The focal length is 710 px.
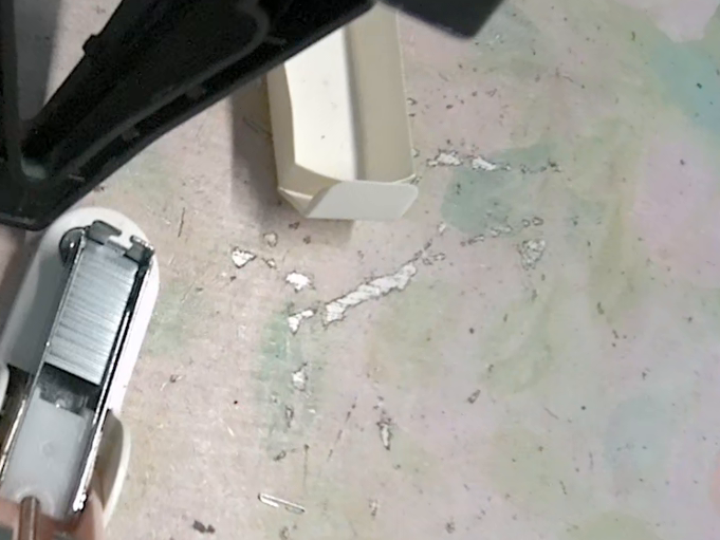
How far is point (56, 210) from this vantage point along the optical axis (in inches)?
5.23

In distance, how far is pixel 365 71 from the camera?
206 mm

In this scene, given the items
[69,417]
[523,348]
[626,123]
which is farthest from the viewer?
[626,123]

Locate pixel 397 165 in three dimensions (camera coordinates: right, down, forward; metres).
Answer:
(0.007, -0.023, 0.193)

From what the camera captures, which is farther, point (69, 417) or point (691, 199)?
point (691, 199)

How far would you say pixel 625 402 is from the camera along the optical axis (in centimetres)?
24.0

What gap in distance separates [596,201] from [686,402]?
6.3 cm

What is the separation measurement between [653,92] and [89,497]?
0.227 m

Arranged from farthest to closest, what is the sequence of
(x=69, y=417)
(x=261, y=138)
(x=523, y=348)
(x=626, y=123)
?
(x=626, y=123) → (x=523, y=348) → (x=261, y=138) → (x=69, y=417)

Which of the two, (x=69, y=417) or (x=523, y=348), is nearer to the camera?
(x=69, y=417)

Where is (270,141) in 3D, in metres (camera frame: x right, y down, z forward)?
(-0.023, -0.029, 0.185)

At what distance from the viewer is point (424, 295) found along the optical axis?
0.204 m

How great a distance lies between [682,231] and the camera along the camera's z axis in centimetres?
27.4

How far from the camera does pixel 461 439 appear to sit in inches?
7.90

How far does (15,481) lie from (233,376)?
5.9cm

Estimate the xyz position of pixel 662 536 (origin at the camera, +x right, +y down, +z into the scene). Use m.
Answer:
(0.082, 0.073, 0.237)

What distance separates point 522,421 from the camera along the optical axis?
0.215m

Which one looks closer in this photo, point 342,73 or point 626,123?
point 342,73

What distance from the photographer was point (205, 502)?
0.152 metres

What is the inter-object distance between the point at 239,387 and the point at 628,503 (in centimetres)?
12.6

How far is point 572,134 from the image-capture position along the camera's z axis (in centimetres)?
25.3

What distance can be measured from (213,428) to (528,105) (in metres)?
0.139

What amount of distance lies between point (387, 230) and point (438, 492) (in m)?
0.064
